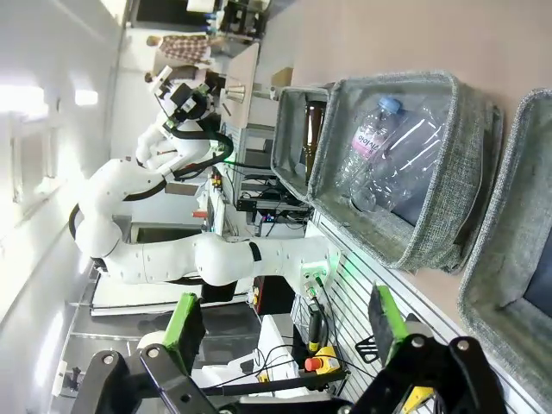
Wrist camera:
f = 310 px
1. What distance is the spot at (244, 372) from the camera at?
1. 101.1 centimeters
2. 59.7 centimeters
1
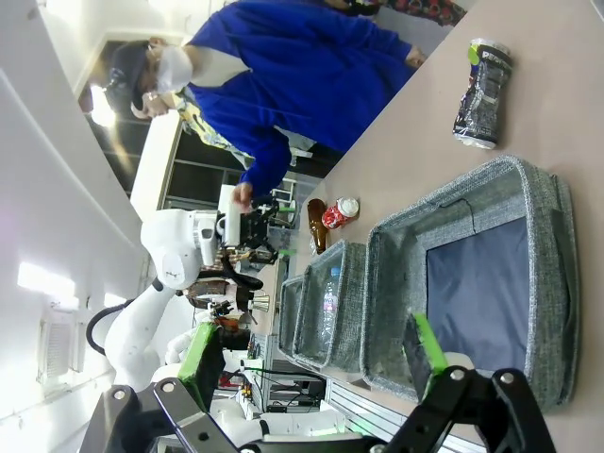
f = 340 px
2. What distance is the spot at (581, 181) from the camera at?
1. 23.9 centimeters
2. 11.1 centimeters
1
